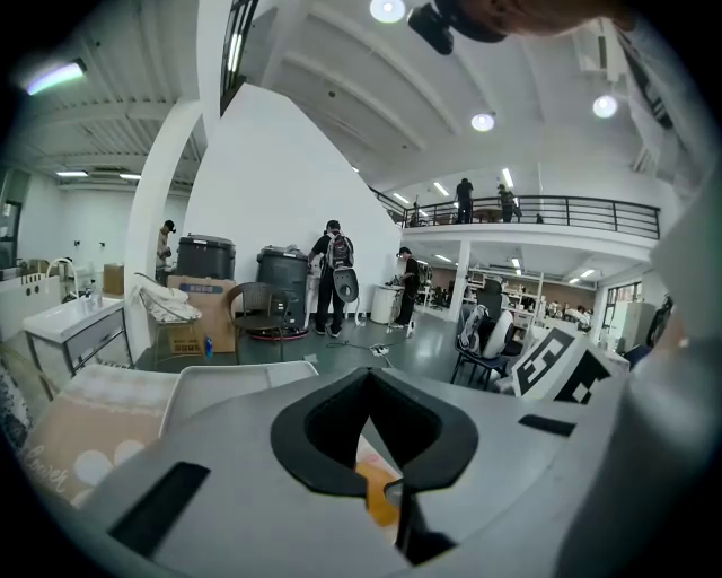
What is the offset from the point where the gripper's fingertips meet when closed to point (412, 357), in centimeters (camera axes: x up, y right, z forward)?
(-81.4, 60.2, 186.5)

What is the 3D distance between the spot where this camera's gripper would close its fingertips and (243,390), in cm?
34.9

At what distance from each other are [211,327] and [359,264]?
2420 mm

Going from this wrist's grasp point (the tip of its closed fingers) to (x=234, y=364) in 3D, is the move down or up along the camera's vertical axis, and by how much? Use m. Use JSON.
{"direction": "down", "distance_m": 0.584}

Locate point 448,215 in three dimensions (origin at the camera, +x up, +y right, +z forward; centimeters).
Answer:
(227.5, 269.3, 481.3)

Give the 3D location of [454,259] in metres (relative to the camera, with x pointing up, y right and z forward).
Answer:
(1.183, 3.833, 6.629)

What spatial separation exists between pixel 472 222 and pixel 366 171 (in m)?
4.96

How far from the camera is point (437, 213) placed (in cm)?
531.4

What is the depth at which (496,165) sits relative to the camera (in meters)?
3.59

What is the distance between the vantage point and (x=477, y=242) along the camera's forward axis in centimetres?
388.0

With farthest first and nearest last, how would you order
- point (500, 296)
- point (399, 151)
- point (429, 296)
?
point (429, 296), point (399, 151), point (500, 296)

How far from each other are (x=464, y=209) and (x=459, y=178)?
7.237 ft

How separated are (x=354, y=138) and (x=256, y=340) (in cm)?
659.4

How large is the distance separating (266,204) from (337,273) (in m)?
1.34

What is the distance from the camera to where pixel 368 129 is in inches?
171.80

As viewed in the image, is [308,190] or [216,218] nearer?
[216,218]

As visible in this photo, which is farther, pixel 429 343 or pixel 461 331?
pixel 429 343

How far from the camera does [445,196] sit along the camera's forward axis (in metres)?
6.70

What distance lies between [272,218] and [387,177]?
614.3cm

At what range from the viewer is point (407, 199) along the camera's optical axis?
7636 millimetres

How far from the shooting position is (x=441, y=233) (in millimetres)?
4549

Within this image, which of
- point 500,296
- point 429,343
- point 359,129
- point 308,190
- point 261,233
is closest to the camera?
point 500,296

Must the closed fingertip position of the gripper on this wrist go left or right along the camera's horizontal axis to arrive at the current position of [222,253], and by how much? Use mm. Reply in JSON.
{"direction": "left", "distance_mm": 1284}

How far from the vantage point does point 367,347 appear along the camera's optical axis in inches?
80.81

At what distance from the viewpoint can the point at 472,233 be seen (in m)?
3.89

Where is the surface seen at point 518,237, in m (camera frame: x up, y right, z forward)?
(1.146, 3.588, 3.047)

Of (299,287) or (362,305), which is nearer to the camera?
(299,287)
